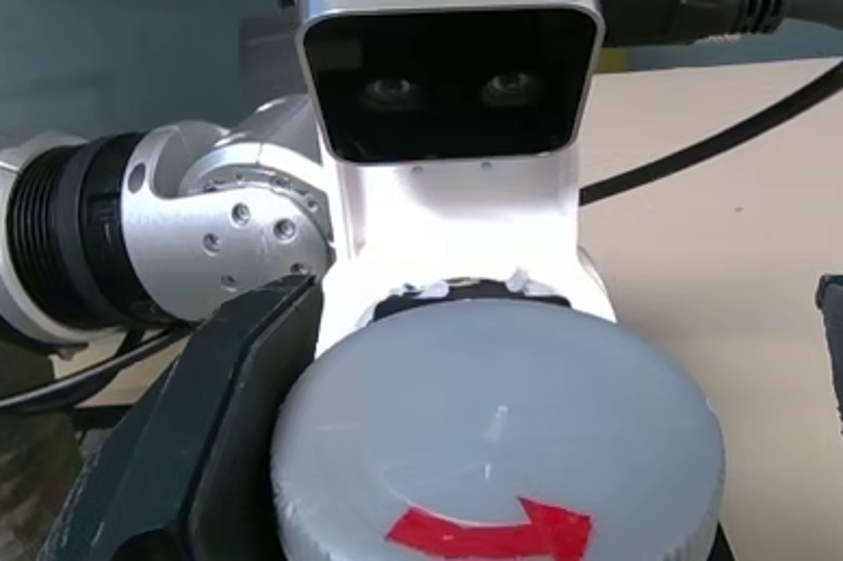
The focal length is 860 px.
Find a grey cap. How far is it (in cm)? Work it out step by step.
Location: (425, 516)
Opposite edges: (273, 444), (717, 506)
Apparent span = sqrt((717 - 273)**2 + (506 - 444)**2) = 448 px
True span ~ 5.1 cm
Depth = focal length * true span / apparent span = 860 * 5.1 / 448 = 9.8 cm
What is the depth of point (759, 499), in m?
0.317
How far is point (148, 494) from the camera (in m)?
0.080
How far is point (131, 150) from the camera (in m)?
0.257
